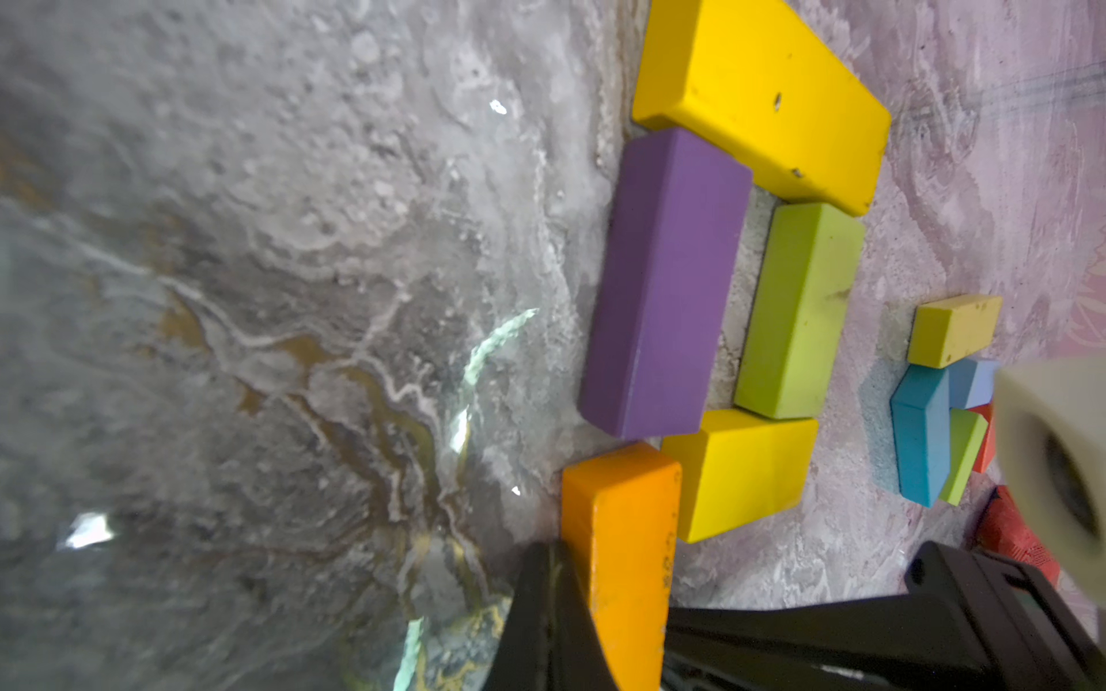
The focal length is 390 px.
- Depth of the purple block at pixel (665, 280) from the viewer?
A: 0.161 m
B: 0.081 m
- B
- Depth of the orange block at pixel (622, 550) from the viewer?
A: 0.303 m
B: 0.552 m
C: 0.091 m
D: 0.167 m
- C
- I need the width of the purple block at pixel (665, 280).
A: 0.017 m
B: 0.057 m
C: 0.031 m
- C
